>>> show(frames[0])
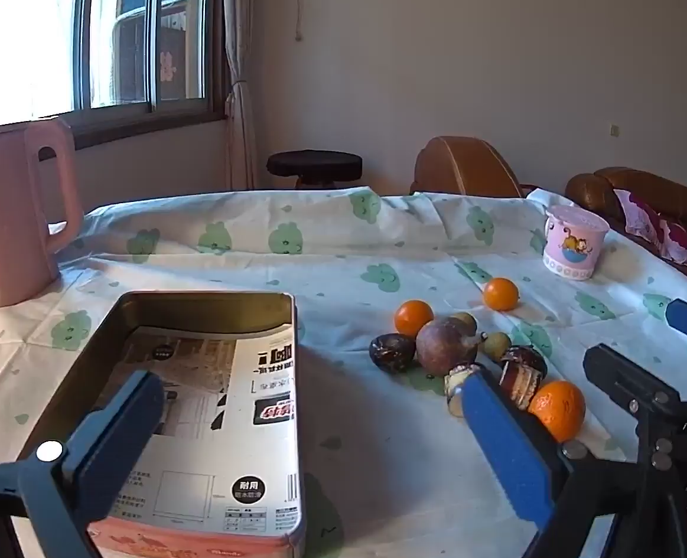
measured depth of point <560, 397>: 194 mm
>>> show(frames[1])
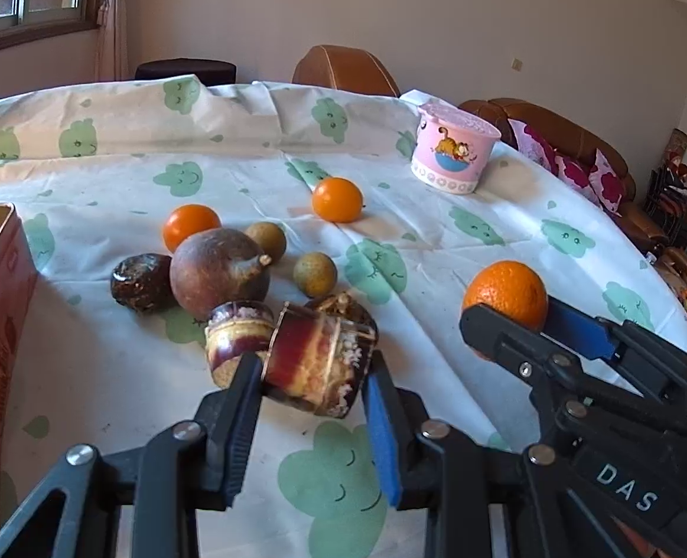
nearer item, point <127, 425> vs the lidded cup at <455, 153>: Point <127, 425>
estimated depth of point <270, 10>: 1821 mm
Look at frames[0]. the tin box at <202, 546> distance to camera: 112 mm
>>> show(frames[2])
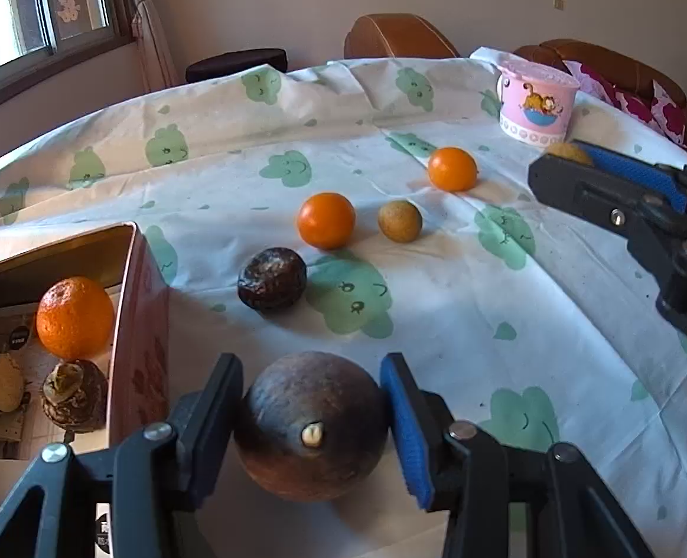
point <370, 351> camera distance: 167 mm
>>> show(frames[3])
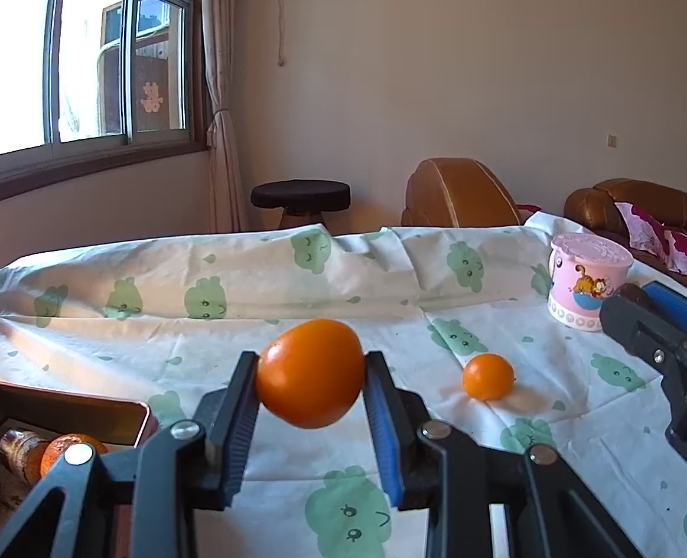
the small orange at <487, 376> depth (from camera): 236 mm
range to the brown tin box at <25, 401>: 159 mm
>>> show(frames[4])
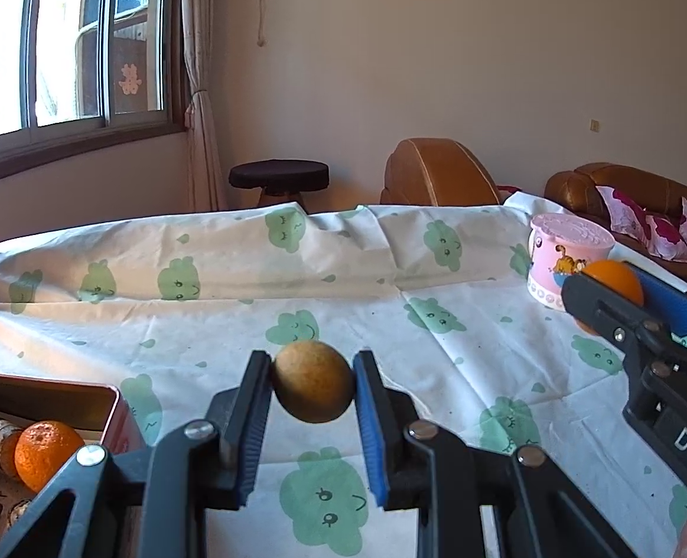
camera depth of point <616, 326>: 103 mm
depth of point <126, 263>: 320 mm
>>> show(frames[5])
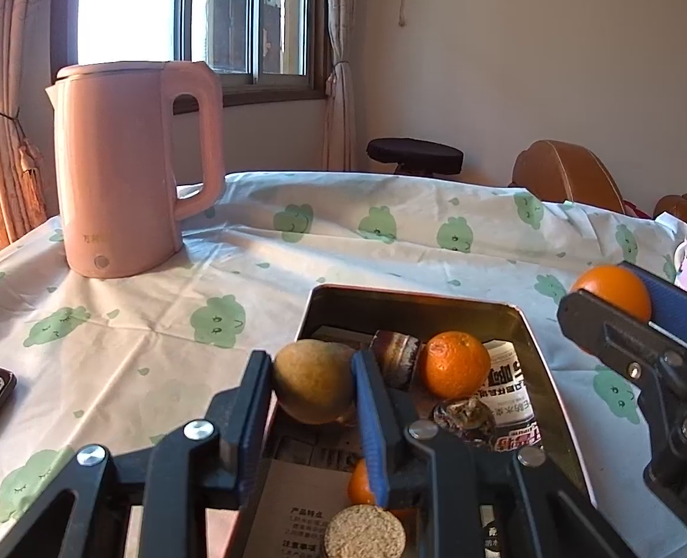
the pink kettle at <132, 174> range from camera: 290 mm
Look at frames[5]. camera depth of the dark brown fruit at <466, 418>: 177 mm
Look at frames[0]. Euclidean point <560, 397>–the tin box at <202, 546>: 217 mm
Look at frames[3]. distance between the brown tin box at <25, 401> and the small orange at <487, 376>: 321 mm
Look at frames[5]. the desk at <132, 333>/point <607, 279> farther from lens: The desk at <132, 333>
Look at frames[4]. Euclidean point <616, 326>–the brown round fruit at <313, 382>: 110 mm
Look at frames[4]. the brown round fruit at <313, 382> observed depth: 105 mm
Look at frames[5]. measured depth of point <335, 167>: 2339 mm
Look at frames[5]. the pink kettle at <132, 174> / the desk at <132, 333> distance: 155 mm
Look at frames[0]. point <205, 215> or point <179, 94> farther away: Point <179, 94>
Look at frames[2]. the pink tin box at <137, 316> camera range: 138 mm
